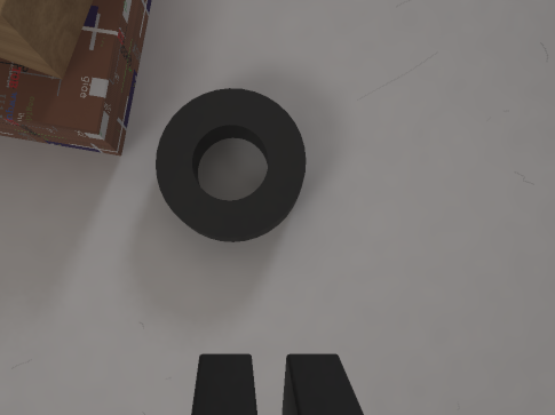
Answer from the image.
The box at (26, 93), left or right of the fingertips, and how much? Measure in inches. Left by 3.4 inches
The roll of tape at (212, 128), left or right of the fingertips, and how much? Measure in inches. Left by 0.4 inches
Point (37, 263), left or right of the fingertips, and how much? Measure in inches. Left by 3.7 inches
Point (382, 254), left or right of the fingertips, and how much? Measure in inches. Right by 2.5 inches
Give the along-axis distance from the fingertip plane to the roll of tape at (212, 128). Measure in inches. About 5.9 inches
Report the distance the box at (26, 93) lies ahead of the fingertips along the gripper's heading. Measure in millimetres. About 147 millimetres
